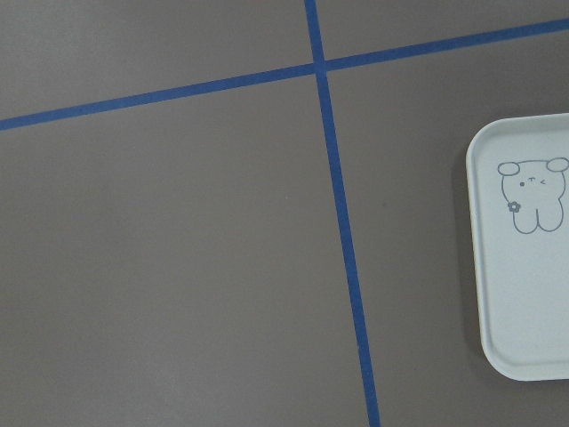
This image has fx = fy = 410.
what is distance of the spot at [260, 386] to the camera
37.6 centimetres.
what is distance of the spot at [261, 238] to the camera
37.7 centimetres.
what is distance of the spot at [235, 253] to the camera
37.9 centimetres.
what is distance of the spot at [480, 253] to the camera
35.9 centimetres.
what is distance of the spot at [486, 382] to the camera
36.0 centimetres.
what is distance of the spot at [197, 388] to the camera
38.1 centimetres.
